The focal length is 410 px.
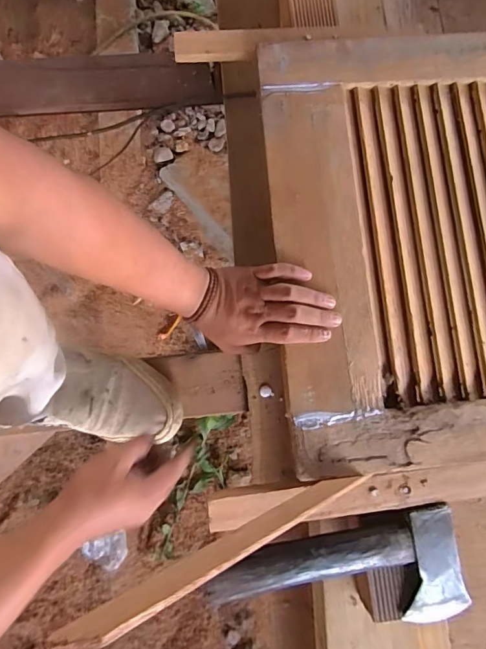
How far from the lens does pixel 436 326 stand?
1.605 feet

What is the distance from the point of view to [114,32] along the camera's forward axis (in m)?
1.49

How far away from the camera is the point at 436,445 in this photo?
0.46 metres

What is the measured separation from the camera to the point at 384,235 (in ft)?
1.58

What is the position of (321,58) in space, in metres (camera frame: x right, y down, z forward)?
(0.096, -0.327, 0.468)

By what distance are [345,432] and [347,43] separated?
1.500 feet

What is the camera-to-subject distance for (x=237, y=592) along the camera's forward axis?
46.3 cm

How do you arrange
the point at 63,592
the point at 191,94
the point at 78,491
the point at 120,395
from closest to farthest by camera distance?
1. the point at 78,491
2. the point at 120,395
3. the point at 191,94
4. the point at 63,592

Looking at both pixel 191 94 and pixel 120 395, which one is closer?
pixel 120 395

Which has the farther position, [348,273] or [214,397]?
[214,397]

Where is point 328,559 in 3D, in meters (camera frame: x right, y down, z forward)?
(0.087, 0.236, 0.470)

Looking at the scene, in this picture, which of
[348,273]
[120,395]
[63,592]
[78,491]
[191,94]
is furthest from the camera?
[63,592]

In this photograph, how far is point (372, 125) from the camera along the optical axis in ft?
1.59

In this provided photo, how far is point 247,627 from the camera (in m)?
1.43

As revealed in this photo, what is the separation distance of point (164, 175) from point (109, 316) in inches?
21.51

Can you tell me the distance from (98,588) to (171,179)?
4.471 feet

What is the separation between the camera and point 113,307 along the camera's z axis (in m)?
1.47

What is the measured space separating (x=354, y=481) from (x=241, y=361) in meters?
0.23

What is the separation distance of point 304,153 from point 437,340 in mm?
263

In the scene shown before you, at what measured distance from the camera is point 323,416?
0.46 metres

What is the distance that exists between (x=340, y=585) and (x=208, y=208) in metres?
1.16

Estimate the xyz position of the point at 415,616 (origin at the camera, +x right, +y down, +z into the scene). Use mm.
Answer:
(179, 299, 489)

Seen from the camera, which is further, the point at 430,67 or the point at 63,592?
the point at 63,592
